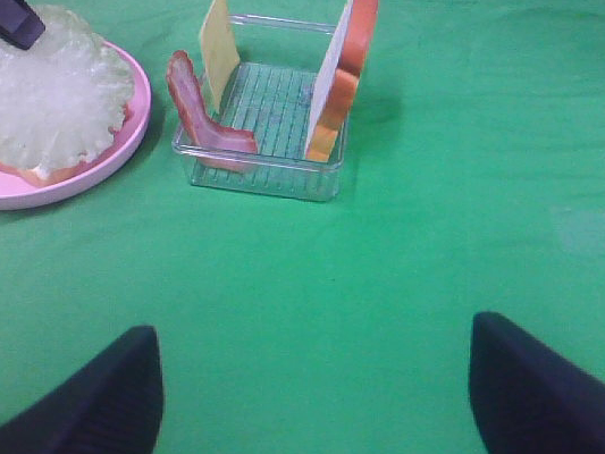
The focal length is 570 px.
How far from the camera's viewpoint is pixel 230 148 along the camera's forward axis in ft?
1.57

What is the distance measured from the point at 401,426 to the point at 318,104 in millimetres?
254

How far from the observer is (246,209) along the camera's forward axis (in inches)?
17.95

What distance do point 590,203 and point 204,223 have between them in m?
0.32

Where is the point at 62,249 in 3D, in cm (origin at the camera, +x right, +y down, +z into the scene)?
(-17.7, 1.6, 42.4)

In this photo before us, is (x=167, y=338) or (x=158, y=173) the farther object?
(x=158, y=173)

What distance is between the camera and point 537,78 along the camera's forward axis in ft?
1.91

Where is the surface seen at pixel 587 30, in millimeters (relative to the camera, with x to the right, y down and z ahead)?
(324, -224, 643)

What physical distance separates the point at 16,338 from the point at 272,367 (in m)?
0.17

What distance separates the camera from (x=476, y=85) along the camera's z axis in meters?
0.57

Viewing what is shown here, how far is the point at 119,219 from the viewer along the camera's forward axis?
44.3cm

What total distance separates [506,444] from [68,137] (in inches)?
16.51

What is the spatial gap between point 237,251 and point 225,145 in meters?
0.10

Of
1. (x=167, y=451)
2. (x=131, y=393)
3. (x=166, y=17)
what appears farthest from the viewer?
(x=166, y=17)

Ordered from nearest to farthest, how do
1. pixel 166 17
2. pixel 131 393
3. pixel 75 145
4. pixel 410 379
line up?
pixel 131 393 → pixel 410 379 → pixel 75 145 → pixel 166 17

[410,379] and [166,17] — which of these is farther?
[166,17]

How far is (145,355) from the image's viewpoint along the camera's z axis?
10.9 cm

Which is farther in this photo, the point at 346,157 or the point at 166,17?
the point at 166,17

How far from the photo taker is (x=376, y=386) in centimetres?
36.9

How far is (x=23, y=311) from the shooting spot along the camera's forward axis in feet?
1.28

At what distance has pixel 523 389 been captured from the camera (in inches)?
3.77

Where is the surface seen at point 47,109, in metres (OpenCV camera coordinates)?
(-0.192, -0.089, 0.431)

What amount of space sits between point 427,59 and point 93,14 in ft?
1.18
